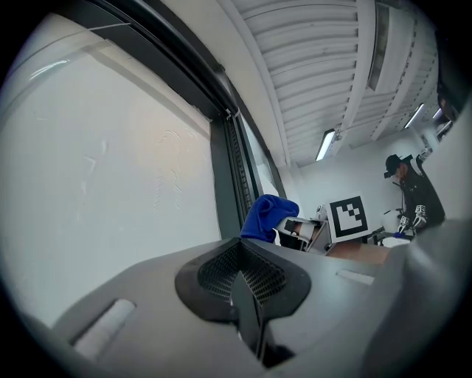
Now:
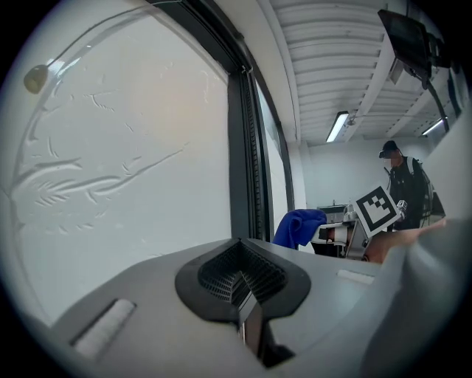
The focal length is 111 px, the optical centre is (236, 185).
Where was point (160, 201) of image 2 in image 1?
out of view
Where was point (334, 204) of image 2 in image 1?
hidden
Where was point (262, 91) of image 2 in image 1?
[248, 123]
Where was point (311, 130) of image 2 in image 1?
[299, 151]
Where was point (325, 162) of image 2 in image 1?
[318, 179]
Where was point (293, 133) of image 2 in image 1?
[283, 158]
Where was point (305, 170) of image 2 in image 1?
[300, 192]
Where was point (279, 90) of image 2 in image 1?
[264, 119]
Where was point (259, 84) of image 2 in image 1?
[245, 116]
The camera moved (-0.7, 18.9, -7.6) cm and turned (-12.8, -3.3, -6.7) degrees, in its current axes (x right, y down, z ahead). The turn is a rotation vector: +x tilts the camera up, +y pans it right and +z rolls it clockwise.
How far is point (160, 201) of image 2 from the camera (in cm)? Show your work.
Same point in image 1: out of view, so can't triangulate
Estimated depth ≈ 14.8 cm
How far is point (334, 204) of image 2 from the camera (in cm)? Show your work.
Same point in image 1: hidden, so can't triangulate
Estimated depth ≈ 244.6 cm
